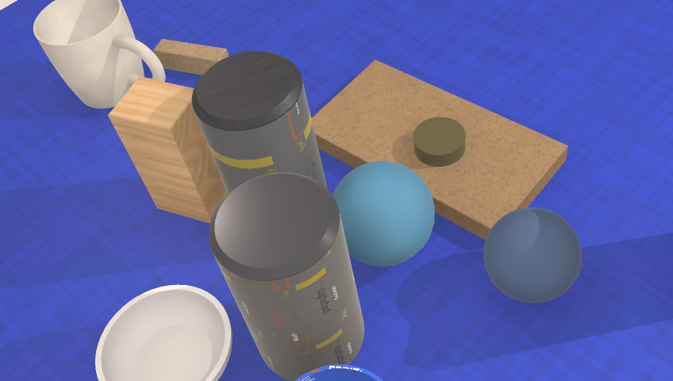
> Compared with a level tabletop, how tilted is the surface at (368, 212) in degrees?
37
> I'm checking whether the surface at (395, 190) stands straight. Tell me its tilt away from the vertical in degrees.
67
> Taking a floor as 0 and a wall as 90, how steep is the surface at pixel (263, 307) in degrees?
90
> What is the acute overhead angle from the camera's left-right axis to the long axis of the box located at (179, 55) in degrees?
21
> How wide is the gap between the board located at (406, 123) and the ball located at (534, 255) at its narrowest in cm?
0.6
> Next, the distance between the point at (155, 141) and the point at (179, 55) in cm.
17.4
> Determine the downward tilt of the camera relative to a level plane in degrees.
50
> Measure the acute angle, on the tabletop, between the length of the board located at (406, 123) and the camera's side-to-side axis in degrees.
40
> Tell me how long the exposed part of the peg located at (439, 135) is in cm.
1.2
